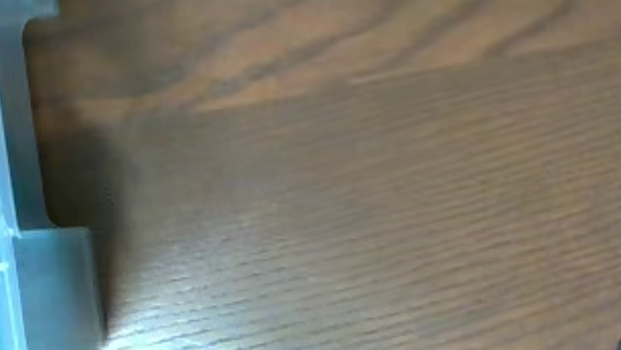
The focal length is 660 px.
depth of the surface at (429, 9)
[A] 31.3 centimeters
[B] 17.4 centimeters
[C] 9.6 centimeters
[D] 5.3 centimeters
[A]
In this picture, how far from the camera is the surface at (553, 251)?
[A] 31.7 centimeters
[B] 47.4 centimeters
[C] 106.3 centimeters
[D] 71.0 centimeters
[A]
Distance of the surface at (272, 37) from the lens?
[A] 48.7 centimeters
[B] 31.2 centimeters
[B]
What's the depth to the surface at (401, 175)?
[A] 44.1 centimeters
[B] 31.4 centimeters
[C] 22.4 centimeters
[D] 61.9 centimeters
[B]
